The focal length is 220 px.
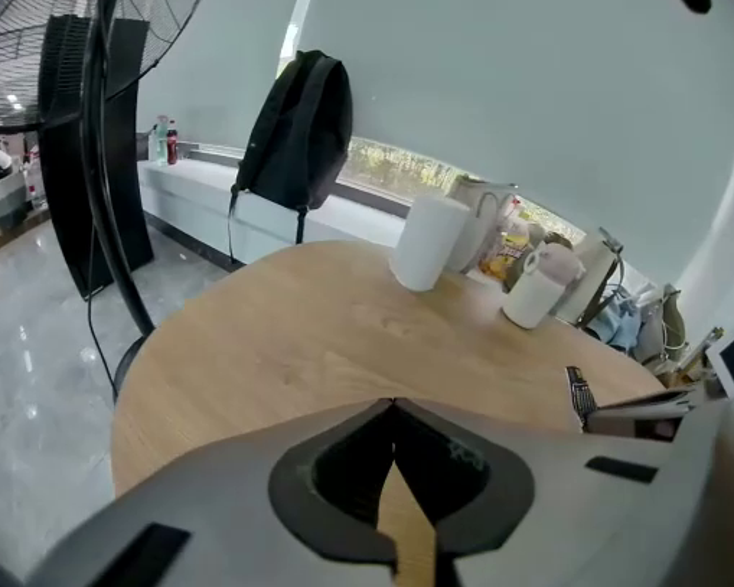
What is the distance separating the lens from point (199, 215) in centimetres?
78.5

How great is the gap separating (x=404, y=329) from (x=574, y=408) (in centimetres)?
24.1

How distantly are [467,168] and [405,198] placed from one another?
0.24m

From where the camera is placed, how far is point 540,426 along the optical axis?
16.1cm

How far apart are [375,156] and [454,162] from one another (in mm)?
258

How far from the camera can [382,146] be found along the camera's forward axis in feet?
2.05

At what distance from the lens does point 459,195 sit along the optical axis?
1.129ft

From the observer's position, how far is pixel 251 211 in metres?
0.67

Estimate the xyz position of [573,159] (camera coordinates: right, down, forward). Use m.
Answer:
(0.581, -0.394, 0.407)

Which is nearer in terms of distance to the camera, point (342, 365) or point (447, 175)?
point (342, 365)

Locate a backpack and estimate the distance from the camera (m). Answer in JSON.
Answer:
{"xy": [300, 124], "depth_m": 0.464}

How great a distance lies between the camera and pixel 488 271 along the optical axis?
21.37 inches

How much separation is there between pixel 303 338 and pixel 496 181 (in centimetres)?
67.5

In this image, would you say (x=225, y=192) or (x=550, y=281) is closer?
(x=550, y=281)

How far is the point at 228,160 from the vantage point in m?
0.87

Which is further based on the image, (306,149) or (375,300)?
(306,149)

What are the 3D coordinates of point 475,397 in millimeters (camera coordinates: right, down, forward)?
(103, 101, 183)

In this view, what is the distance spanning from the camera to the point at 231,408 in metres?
0.14
